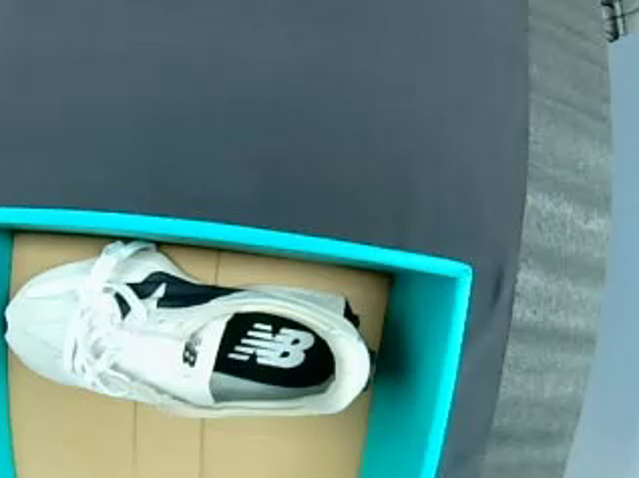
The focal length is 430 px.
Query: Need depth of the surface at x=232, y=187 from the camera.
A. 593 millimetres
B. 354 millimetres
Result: B
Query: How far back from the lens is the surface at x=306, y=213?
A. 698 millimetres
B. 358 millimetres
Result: B
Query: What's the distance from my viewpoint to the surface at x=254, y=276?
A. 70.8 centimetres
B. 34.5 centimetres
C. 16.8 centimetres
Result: B
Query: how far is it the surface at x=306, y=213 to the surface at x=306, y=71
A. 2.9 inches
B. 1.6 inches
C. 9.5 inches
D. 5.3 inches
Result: D
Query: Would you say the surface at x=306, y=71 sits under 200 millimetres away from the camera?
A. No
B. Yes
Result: A
